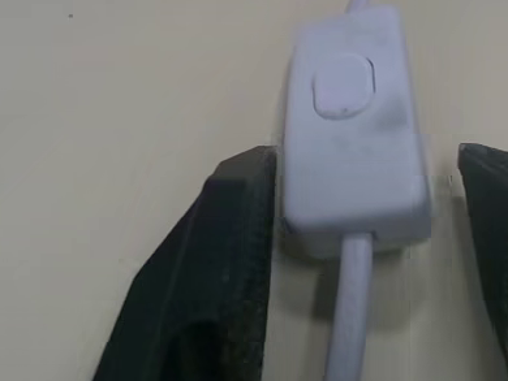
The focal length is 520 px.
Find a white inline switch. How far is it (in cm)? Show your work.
Position in the image: (354, 159)
Edges: (284, 141), (416, 122)
Span in the image = √((416 - 284)² + (141 - 122)²) = 133 px
Actual span ≈ 2.5 cm
Distance = focal length × actual span / span in the image = 520 × 2.5 / 133 = 9.8 cm
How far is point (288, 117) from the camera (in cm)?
10.1
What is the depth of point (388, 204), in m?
0.085
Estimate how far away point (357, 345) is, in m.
0.080
